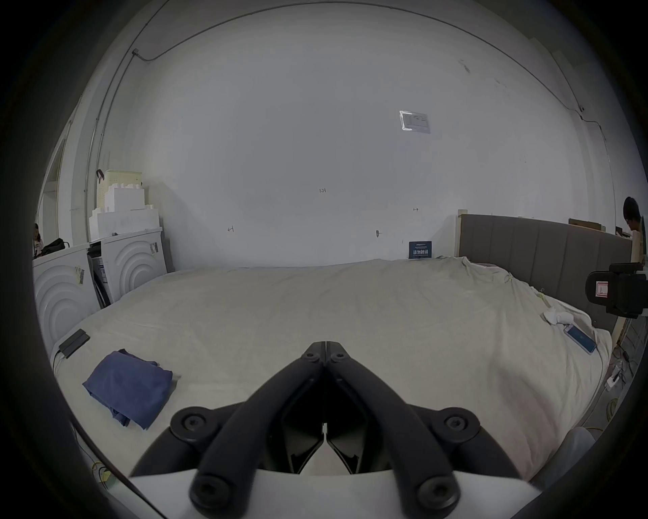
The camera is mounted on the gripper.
The z-distance from the camera to the point at (301, 256) is one thousand two hundred thirty millimetres.
From the lens, the point at (468, 212) is about one thousand one hundred twenty-seven millimetres away.
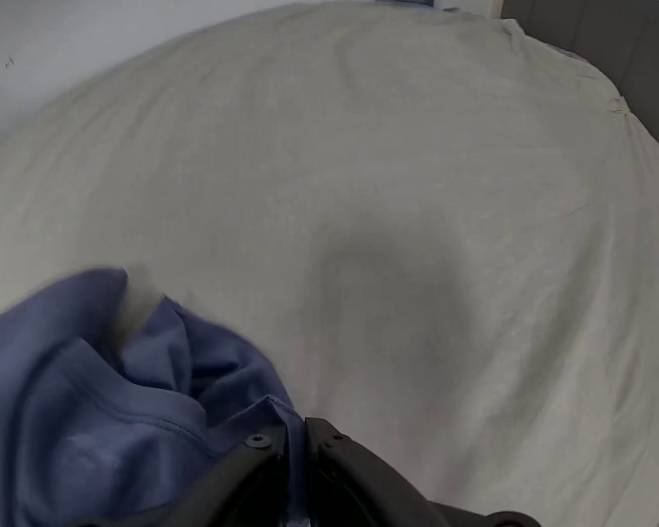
The z-distance from the camera to the point at (482, 493) is one hundred one millimetres.
From the lens, the point at (451, 97) is about two hundred forty-five millimetres away.
